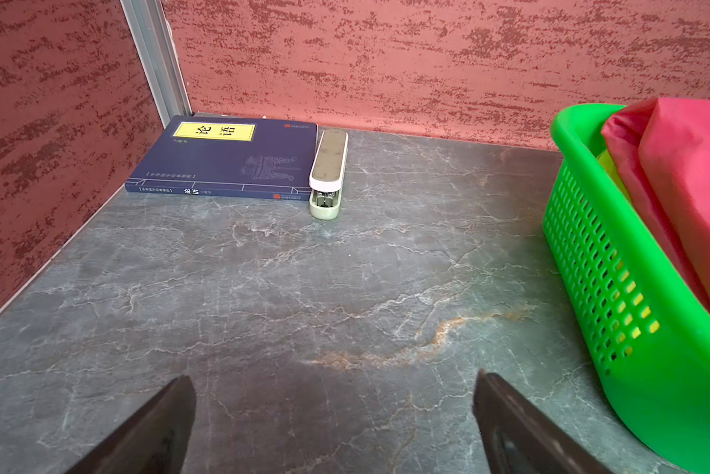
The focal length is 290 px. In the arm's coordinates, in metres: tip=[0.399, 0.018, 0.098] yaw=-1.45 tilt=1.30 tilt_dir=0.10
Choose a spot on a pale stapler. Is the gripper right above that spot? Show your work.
Pale stapler: at (327, 167)
Where the gripper would land: (325, 457)
Offset right in the picture ≈ -0.004 m
Offset up in the picture ≈ 0.195 m
Picture right, in the arm's axes = (cos(yaw), sin(yaw)) = (cos(-1.45), sin(-1.45)) = (0.121, -0.993)
Picture up, in the arm's axes = (-sin(yaw), cos(yaw)) = (0.993, 0.121)
Move = offset right × picture right + offset up × picture up = -0.004 × (0.121, -0.993) + 0.195 × (0.993, 0.121) = (0.193, 0.028) m
New position = tip + move = (0.399, 0.018) + (0.193, 0.028) = (0.592, 0.046) m
Length of the move = √(0.193² + 0.028²) = 0.195 m
Lined up (within 0.02 m)? 0.195 ≥ 0.02, so no
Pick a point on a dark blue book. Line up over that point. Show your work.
Dark blue book: at (227, 158)
Where the gripper would land: (325, 457)
Offset right in the picture ≈ -0.115 m
Offset up in the picture ≈ 0.250 m
Picture right, in the arm's axes = (cos(yaw), sin(yaw)) = (cos(-1.45), sin(-1.45)) = (0.121, -0.993)
Picture up, in the arm's axes = (-sin(yaw), cos(yaw)) = (0.993, 0.121)
Move = offset right × picture right + offset up × picture up = -0.115 × (0.121, -0.993) + 0.250 × (0.993, 0.121) = (0.234, 0.144) m
New position = tip + move = (0.399, 0.018) + (0.234, 0.144) = (0.633, 0.162) m
Length of the move = √(0.234² + 0.144²) = 0.275 m
Lined up to begin with (within 0.02 m)? 0.275 ≥ 0.02, so no
